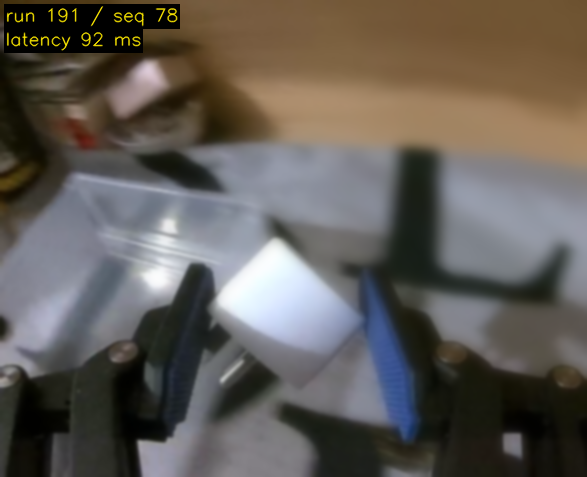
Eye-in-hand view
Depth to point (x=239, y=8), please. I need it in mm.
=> Approximately 344 millimeters.
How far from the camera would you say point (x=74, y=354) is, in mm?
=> Approximately 255 millimeters.
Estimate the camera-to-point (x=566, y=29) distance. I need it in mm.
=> Approximately 267 millimeters.
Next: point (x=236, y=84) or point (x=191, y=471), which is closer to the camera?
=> Point (x=191, y=471).
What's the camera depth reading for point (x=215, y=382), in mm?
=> Approximately 237 millimeters.
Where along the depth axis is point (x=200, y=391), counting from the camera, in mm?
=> Approximately 234 millimeters.
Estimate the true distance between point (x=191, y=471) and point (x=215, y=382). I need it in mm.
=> Approximately 60 millimeters.
